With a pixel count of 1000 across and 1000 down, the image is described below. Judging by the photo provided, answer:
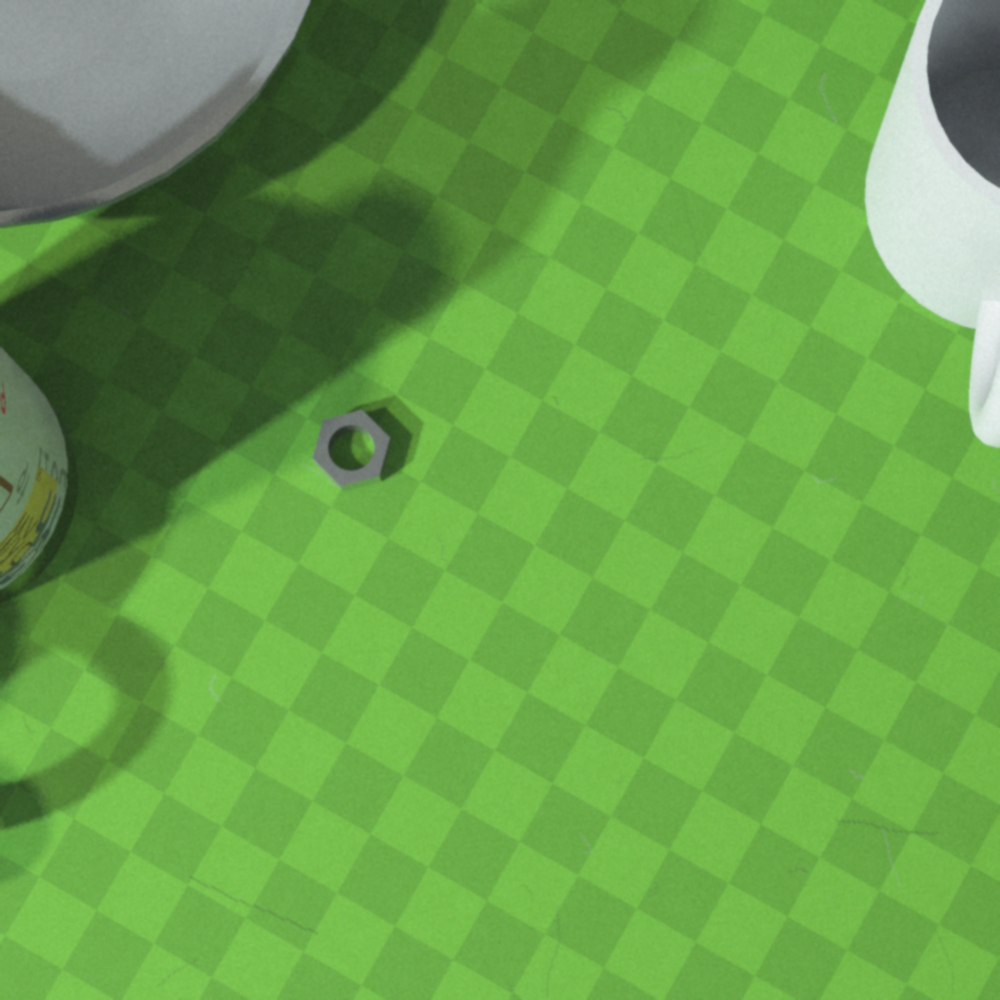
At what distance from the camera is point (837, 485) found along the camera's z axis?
0.69 meters

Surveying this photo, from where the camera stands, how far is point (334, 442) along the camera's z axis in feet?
2.29

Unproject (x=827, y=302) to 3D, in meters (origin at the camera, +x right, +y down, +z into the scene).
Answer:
(0.077, -0.046, 0.701)

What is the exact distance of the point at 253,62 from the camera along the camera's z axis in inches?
26.92

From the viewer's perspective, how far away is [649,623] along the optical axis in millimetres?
690

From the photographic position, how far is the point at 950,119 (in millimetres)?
702

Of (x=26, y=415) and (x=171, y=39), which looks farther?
(x=171, y=39)

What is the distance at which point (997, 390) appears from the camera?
0.62 metres

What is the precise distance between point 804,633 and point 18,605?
182mm

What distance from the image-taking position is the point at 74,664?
693mm

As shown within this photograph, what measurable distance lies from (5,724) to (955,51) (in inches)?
10.48

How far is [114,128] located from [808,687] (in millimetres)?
207

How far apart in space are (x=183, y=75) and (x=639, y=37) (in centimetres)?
10.8

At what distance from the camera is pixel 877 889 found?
0.68 meters

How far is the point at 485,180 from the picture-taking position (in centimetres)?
70.8

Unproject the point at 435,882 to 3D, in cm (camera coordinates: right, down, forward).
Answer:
(-1.5, 8.7, 68.2)

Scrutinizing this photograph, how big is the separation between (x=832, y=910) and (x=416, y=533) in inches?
5.06

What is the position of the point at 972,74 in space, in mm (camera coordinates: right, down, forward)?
(111, -100, 704)

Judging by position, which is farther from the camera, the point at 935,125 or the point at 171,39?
the point at 171,39

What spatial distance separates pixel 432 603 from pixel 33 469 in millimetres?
102

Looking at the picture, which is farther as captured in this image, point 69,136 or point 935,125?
point 69,136
